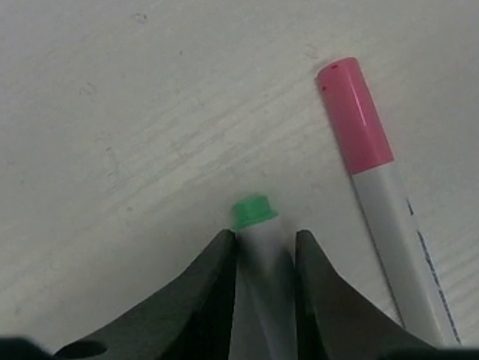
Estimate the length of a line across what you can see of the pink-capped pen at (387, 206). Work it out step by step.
Physical size ≈ 1.2 cm
Endpoints: (364, 215), (406, 199)
Apparent size = √((406 − 364)² + (215 − 199)²) = 45 px
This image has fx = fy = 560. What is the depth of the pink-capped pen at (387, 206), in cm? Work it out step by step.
Distance = focal length × physical size ÷ apparent size = 560 × 1.2 ÷ 45 = 14.9 cm
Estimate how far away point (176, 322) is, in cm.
8.8
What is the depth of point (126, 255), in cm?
14.7
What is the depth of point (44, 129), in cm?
14.7
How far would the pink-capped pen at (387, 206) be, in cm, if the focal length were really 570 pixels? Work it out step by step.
Distance = focal length × physical size ÷ apparent size = 570 × 1.2 ÷ 45 = 15.2 cm
